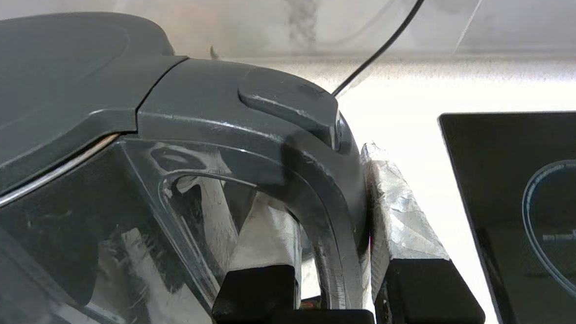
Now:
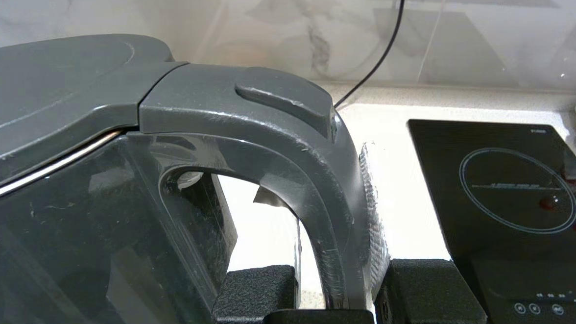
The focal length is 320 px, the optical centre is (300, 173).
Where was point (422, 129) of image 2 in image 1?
[460, 124]
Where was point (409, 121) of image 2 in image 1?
[442, 116]
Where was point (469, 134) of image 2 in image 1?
[533, 133]
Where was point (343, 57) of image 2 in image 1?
[340, 20]
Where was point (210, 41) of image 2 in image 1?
[115, 8]
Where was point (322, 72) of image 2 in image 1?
[306, 42]
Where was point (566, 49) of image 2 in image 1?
out of view
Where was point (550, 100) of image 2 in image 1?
out of view
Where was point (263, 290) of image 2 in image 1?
on the gripper
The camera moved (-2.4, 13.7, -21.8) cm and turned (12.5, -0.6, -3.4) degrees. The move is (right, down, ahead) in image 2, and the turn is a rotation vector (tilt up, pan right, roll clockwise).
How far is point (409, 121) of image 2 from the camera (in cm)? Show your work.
Same point in image 1: (442, 116)
Lens distortion: small
Corrected for the turn = (442, 116) rotated by (-12.5, 0.6, 3.4) degrees = (445, 195)
Disparity in y = 195 − 121 = 74 px
Pixels from centre = 195 − 173 = 22 px
Depth = (focal length × move down − pixels from centre × move ahead) / disparity = (320 × 13.7 − 22 × (-21.8)) / 74 = (4384 − (-479.6)) / 74 = 4863.6 / 74 = 65.7 cm
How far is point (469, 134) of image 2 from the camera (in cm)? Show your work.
Same point in image 1: (533, 133)
Lens distortion: small
Corrected for the turn = (533, 133) rotated by (-12.5, 0.6, 3.4) degrees = (538, 217)
Disparity in y = 217 − 134 = 83 px
Pixels from centre = 217 − 173 = 44 px
Depth = (focal length × move down − pixels from centre × move ahead) / disparity = (320 × 13.7 − 44 × (-21.8)) / 83 = (4384 − (-959.2)) / 83 = 5343.2 / 83 = 64.4 cm
